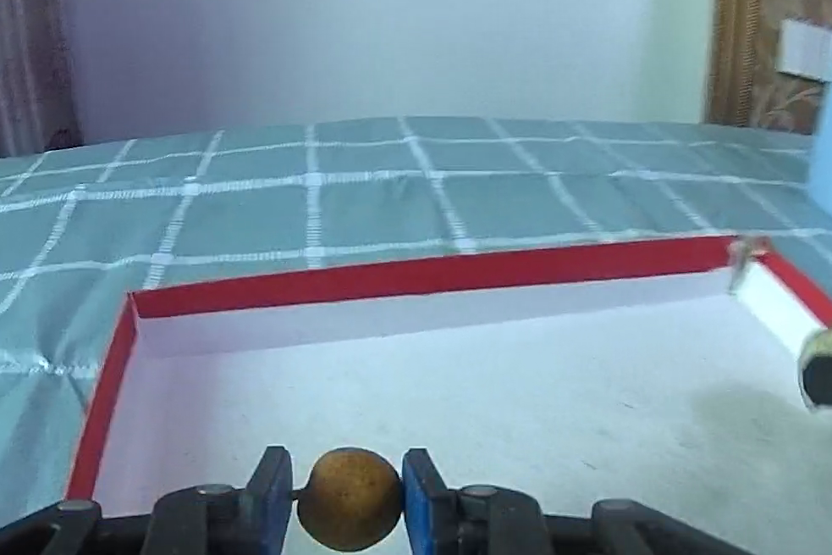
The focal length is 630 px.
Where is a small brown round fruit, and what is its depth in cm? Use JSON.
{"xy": [348, 499], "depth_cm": 13.7}
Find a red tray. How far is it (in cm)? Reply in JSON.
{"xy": [435, 273], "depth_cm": 28.3}
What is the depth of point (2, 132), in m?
1.061
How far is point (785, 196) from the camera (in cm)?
44.8
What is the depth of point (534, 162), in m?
0.497
